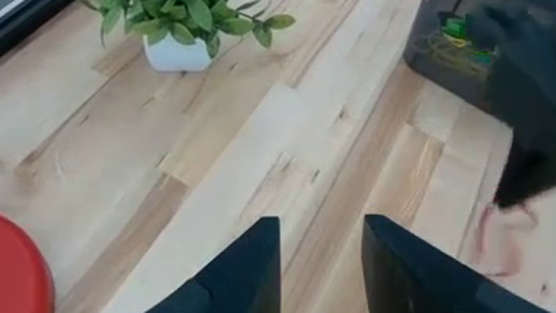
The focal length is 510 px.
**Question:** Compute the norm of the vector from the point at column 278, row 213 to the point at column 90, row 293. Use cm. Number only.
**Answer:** 15.8

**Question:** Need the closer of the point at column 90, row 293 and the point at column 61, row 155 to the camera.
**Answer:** point at column 90, row 293

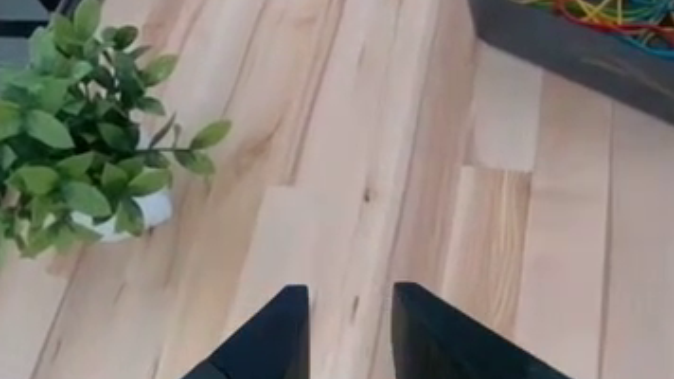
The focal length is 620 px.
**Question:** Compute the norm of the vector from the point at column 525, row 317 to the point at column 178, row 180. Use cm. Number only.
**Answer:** 26.0

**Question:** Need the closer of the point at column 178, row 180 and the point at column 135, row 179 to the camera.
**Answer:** point at column 135, row 179

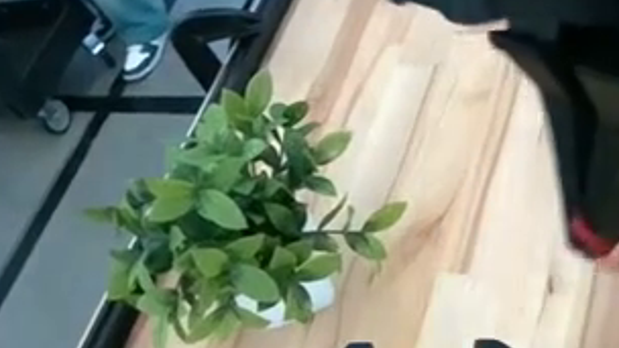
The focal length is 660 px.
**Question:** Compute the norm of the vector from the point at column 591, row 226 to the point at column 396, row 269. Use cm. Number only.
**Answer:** 23.4

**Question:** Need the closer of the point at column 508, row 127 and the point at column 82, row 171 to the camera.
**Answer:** point at column 508, row 127

